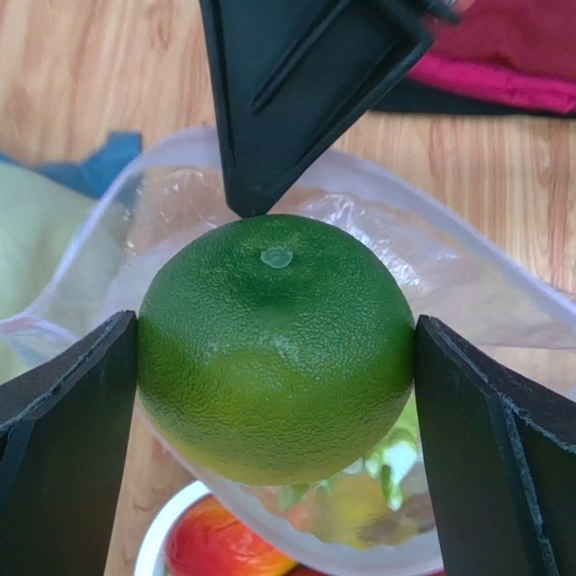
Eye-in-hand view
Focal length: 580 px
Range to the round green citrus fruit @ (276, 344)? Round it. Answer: 13cm or so.
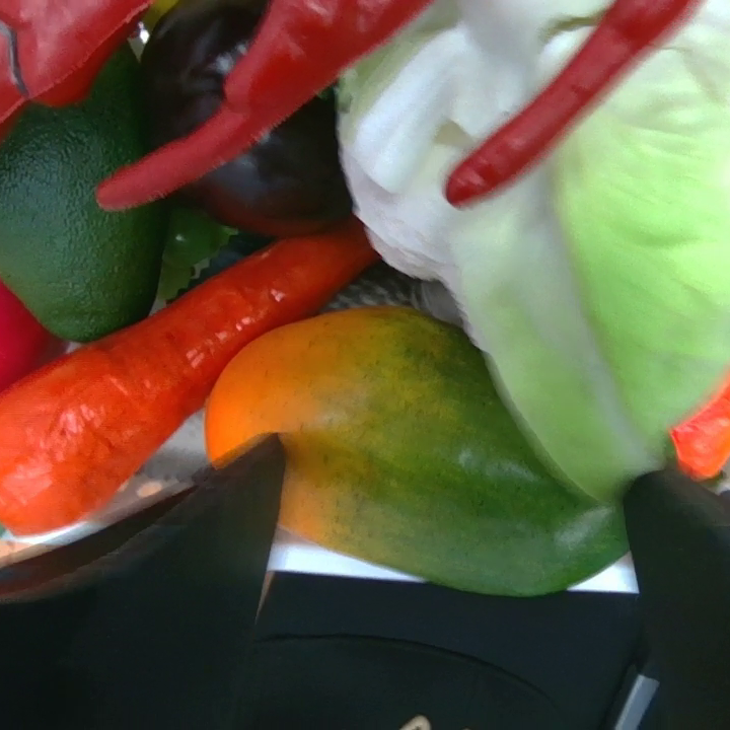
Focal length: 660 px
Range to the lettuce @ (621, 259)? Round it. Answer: 9cm or so.
